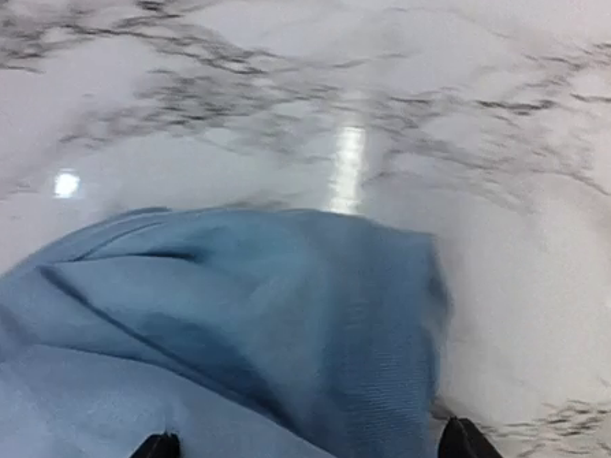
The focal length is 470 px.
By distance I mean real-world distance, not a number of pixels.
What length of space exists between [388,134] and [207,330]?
0.307 ft

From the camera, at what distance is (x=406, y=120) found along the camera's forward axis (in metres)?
0.17

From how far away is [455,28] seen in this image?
0.17 meters

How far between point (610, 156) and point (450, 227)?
0.239ft

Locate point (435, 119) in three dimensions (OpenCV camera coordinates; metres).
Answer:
(0.048, -0.040, 0.165)

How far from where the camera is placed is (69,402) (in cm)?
10.9

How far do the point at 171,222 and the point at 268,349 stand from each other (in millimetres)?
55

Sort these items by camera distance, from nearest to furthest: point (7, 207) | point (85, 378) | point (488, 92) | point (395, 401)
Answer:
point (85, 378) → point (395, 401) → point (488, 92) → point (7, 207)

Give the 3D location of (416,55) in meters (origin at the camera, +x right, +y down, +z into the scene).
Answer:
(0.042, -0.066, 0.167)

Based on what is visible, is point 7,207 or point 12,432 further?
point 7,207

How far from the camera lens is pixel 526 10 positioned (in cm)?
16.3

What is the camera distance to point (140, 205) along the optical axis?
176mm

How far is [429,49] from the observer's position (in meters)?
0.17

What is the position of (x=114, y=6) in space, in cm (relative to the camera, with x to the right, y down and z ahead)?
(-8.6, -10.1, 18.5)

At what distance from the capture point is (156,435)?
0.283 feet

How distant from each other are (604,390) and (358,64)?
0.16 m

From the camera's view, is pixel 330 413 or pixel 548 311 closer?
pixel 330 413

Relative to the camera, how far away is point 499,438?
15.3cm

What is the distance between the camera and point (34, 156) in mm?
184

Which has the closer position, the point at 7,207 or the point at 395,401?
the point at 395,401

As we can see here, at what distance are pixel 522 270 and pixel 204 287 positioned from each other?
110 millimetres

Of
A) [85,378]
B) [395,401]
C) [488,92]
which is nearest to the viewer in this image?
[85,378]

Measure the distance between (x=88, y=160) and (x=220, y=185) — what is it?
0.06 m
